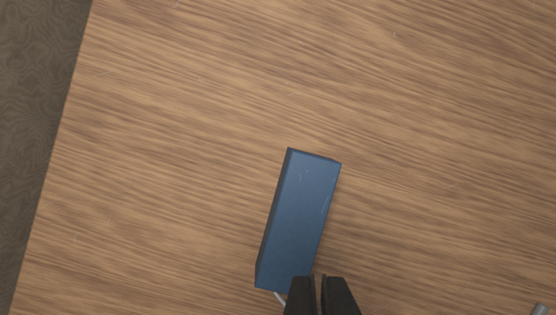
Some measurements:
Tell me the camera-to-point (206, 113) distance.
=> 249 mm
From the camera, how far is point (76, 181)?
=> 248 mm
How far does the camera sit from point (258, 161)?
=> 255 mm
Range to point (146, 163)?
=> 250 mm
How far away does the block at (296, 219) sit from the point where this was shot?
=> 222 mm
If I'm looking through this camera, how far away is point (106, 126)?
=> 246 mm
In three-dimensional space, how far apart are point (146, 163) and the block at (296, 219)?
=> 121 mm
